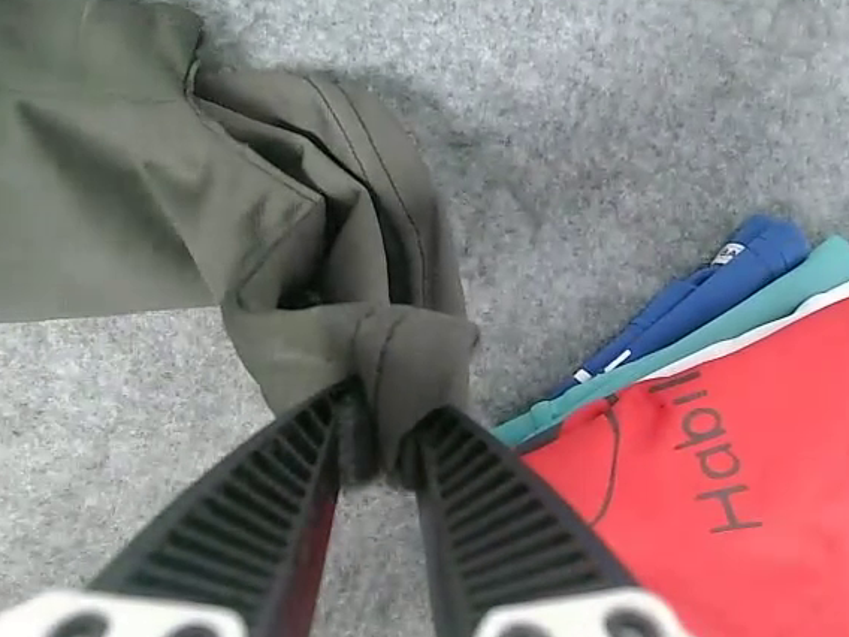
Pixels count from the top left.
Question: how wide the blue shirt at x=715, y=296 is?
Answer: Something like 22 mm.

Question: how far away is the red shirt at x=775, y=530 from the camera in this shot
Answer: Around 223 mm.

Question: Tell me the distance between the teal shirt at x=819, y=266 and the blue shirt at x=715, y=296.
Answer: 39 mm or so.

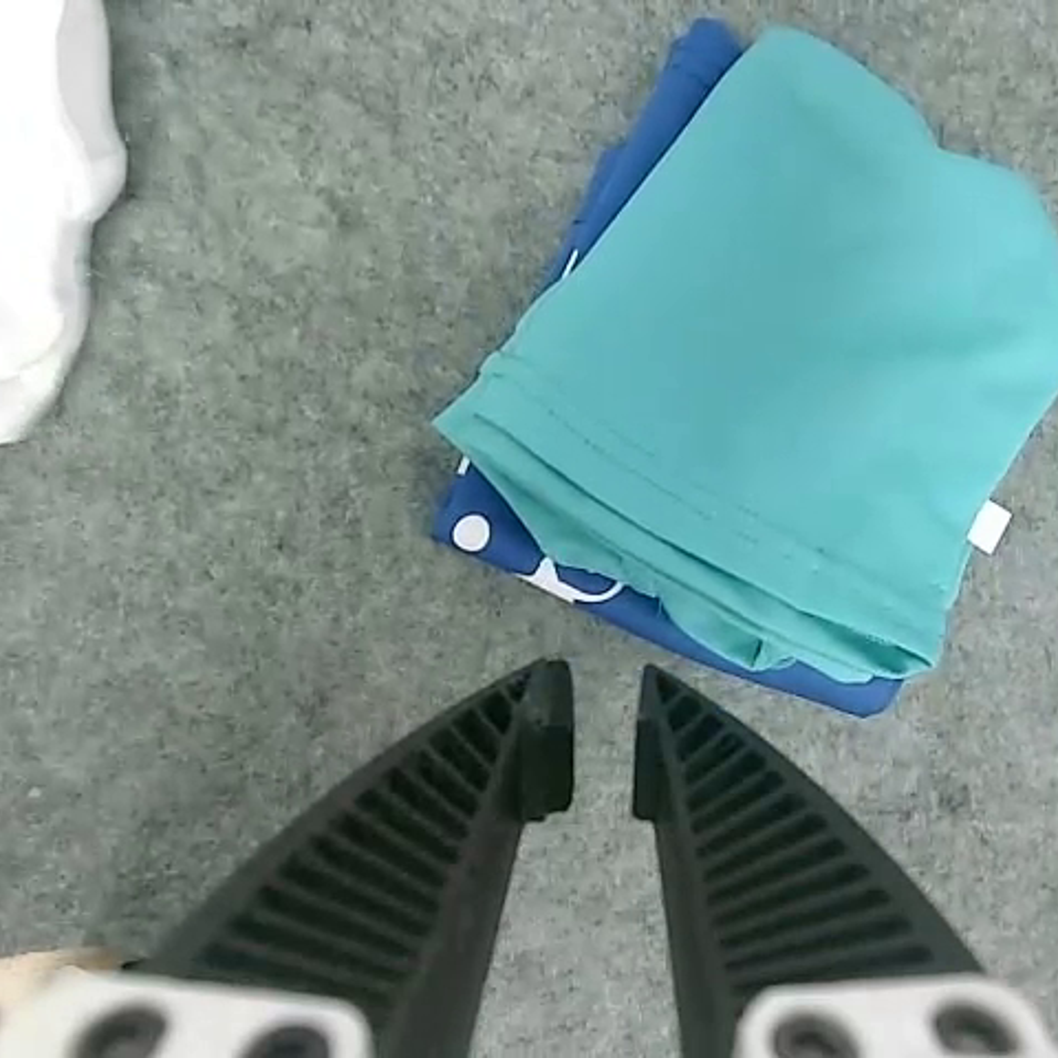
Question: how wide the folded teal shirt at x=796, y=422 is?
Answer: Something like 142 mm.

Question: how far away is the white shirt at x=3, y=219 from the camera in this shot
Answer: Around 248 mm.

Question: Tell me the distance between the folded teal shirt at x=796, y=422 and the white shirt at x=3, y=219.
Answer: 208 mm or so.

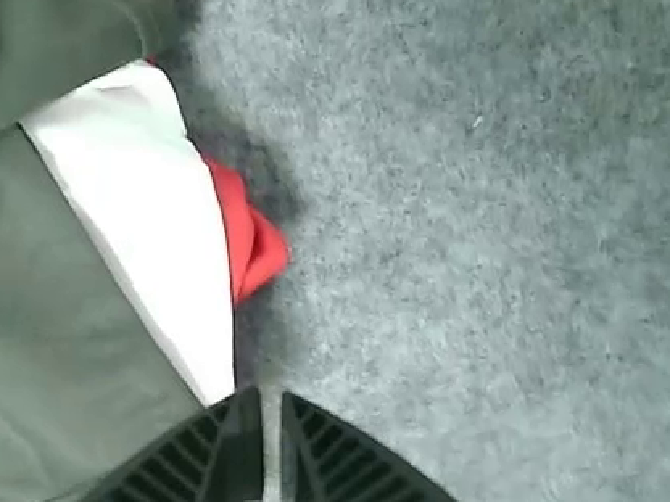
Question: how wide the white shirt at x=157, y=238 is?
Answer: Something like 30 mm.

Question: how far away is the red shirt at x=252, y=245 from the camera in this shot
Answer: Around 182 mm.

Question: Tell me the distance between the dark green shirt at x=2, y=333 and the red shirt at x=252, y=245.
Answer: 63 mm or so.

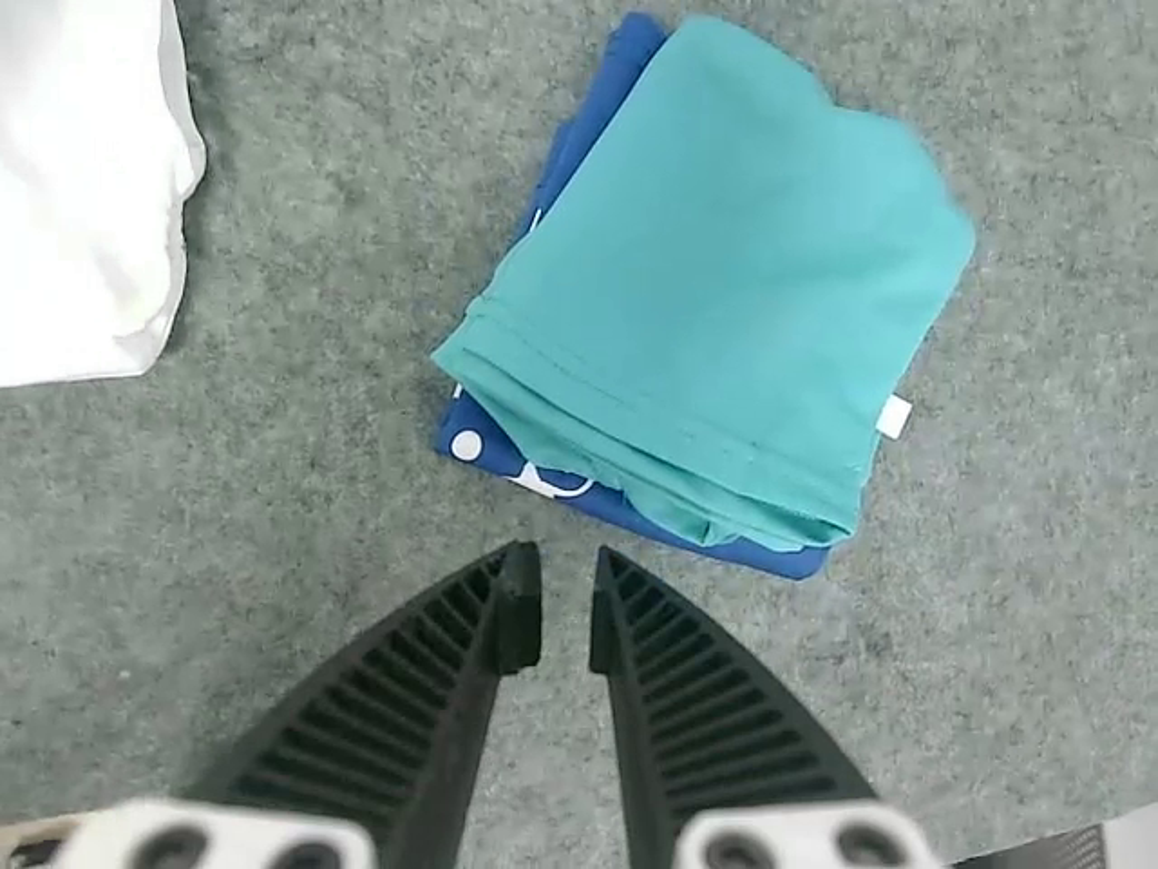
Question: how wide the teal shirt at x=724, y=308 is?
Answer: Something like 140 mm.

Question: how far away is the blue shirt at x=597, y=498 from the camera in this shot
Answer: Around 287 mm.

Question: Tell me the distance between the blue shirt at x=597, y=498 and the teal shirt at x=724, y=308.
Answer: 78 mm or so.

